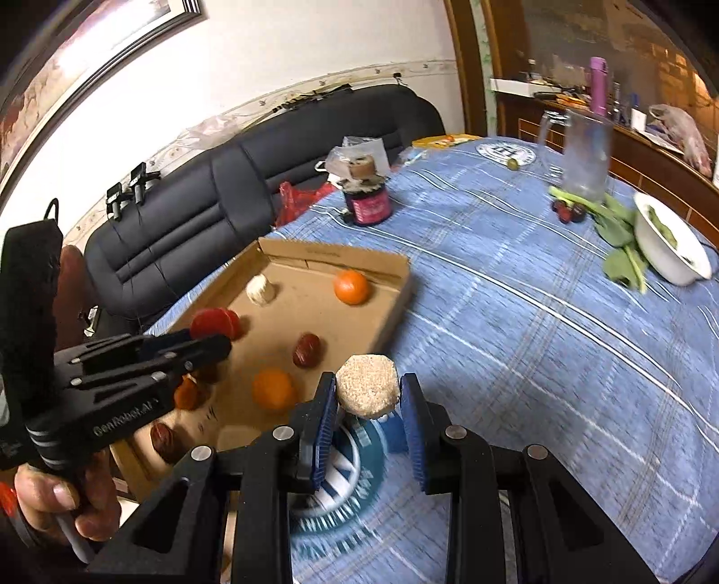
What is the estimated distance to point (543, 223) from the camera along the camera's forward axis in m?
0.294

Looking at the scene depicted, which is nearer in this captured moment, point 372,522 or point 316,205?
point 372,522

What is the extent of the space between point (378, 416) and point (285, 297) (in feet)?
0.695

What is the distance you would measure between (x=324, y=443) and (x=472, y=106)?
1570 millimetres

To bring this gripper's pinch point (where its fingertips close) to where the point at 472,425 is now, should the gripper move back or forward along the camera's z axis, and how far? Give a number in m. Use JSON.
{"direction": "forward", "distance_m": 0.043}

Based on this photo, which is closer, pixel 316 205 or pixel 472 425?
pixel 472 425

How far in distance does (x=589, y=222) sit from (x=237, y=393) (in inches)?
18.62

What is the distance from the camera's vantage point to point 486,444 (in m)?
0.070

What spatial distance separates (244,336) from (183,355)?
0.129 meters

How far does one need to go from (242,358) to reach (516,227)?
340mm

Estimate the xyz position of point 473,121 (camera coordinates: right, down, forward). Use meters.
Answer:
(0.564, -0.988, 1.133)

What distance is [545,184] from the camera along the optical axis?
1.171 ft

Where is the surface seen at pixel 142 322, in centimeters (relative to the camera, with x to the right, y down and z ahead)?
(-103.2, 6.2, 96.3)

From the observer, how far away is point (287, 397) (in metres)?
0.189

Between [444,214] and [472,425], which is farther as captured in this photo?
[444,214]

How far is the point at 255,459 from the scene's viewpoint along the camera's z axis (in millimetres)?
65

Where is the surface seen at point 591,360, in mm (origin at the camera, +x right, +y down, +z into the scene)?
(187, 43, 172)

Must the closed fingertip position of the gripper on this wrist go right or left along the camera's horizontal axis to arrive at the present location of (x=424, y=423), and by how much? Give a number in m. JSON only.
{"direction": "right", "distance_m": 0.018}

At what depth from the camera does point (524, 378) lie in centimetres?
18.3

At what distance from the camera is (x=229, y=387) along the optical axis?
222mm

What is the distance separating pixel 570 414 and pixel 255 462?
206 millimetres

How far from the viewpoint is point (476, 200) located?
347 mm

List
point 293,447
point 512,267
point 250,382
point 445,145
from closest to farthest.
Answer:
point 293,447
point 250,382
point 512,267
point 445,145

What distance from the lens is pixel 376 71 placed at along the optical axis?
1015 mm

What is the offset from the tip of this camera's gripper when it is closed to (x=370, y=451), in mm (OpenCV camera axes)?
(2, 63, 46)

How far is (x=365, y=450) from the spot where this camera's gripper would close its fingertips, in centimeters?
7.9

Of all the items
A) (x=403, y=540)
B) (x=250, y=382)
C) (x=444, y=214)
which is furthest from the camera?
(x=444, y=214)
